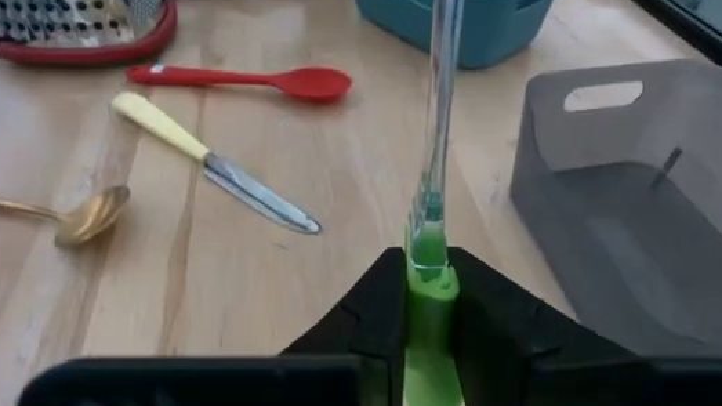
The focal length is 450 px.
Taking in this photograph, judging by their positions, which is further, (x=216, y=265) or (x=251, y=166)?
(x=251, y=166)

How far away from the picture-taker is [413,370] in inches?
3.72

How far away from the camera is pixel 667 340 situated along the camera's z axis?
0.578 ft

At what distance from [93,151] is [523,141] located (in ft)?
1.01

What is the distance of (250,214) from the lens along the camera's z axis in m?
0.30

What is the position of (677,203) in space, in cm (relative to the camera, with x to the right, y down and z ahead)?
(21.9, 0.1, 29.9)

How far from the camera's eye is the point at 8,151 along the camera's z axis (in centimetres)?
34.0

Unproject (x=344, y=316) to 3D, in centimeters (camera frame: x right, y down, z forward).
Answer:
(-0.3, 1.8, 7.1)

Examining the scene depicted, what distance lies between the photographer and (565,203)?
232 mm

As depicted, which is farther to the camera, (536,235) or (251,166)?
(251,166)

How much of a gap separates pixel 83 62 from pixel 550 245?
41.6 cm

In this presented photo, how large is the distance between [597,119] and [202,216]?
26.9cm

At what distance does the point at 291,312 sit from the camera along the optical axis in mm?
250

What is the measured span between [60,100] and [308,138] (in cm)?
21.9

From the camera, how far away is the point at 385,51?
1.435 ft

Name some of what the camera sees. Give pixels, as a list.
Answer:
- slim utensil (438,90)

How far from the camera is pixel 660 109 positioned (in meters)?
0.29

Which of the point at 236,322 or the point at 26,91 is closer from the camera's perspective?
the point at 236,322
